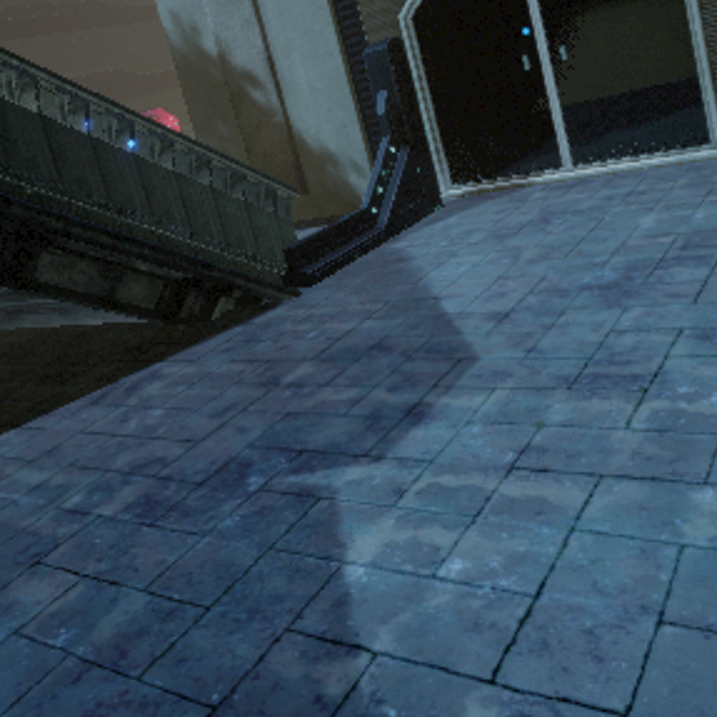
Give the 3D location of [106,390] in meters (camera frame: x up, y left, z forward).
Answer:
(-0.23, 2.12, 6.60)

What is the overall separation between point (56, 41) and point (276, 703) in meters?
30.5

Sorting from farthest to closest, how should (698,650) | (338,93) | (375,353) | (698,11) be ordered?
(338,93)
(698,11)
(375,353)
(698,650)

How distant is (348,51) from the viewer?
10771 mm

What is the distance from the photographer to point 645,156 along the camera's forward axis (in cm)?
945

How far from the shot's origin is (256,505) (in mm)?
4187

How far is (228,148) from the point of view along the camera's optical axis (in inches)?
495

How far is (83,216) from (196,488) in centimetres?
293

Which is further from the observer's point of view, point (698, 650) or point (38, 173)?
point (38, 173)

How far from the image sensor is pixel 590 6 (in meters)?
9.03

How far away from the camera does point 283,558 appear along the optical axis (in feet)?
12.1

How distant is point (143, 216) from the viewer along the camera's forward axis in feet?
22.7

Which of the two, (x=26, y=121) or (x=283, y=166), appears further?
(x=283, y=166)

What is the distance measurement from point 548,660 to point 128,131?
5637 millimetres

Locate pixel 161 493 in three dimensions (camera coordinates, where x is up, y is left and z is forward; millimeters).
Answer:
(-721, 1128, 4579)

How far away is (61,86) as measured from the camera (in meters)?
6.06

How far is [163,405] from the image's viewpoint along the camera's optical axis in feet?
19.4

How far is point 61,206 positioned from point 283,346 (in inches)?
83.6

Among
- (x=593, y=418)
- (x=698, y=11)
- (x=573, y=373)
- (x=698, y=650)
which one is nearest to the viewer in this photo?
(x=698, y=650)

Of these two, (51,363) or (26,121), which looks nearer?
(26,121)

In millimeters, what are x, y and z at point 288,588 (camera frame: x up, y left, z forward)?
(-913, 309, 3476)

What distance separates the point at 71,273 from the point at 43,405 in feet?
3.73

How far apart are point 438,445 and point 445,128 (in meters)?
7.28
